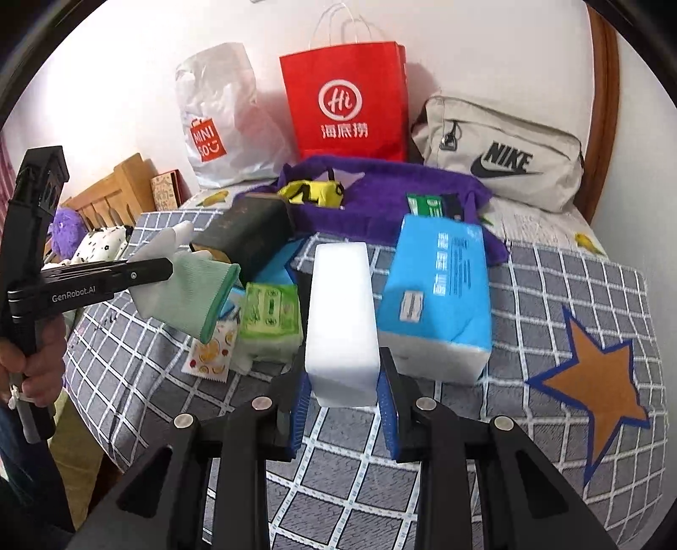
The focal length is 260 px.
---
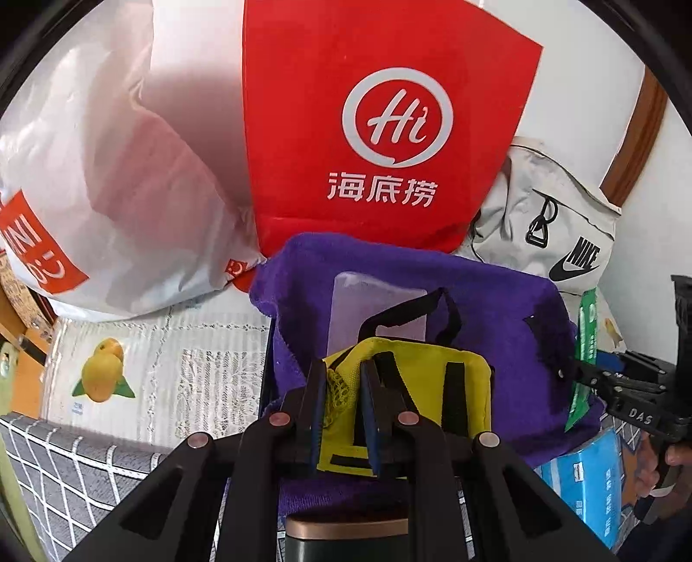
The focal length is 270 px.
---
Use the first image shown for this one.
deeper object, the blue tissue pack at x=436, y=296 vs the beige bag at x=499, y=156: the beige bag
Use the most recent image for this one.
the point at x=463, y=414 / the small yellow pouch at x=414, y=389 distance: 1.2 inches
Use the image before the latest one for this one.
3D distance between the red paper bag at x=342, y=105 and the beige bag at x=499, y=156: 11.9 inches
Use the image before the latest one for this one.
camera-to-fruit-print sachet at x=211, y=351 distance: 8.9 inches
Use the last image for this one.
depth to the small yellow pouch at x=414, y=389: 5.1 inches
